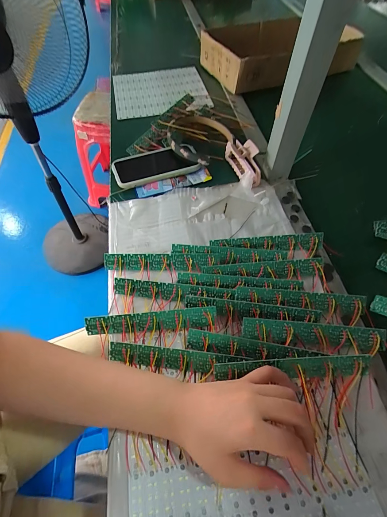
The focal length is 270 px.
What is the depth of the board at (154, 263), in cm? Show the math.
Endpoints: (104, 262), (217, 262)
Actual span ~ 17.5 cm
Span in the image = 217 - 104 = 113 px
Depth = focal length * actual span / span in the image = 270 * 17.5 / 113 = 41.8 cm
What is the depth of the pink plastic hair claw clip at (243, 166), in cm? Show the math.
Endpoints: (252, 141), (252, 186)
Actual span ~ 8.6 cm
Span in the image = 186 - 141 = 45 px
Depth = focal length * actual span / span in the image = 270 * 8.6 / 45 = 51.6 cm
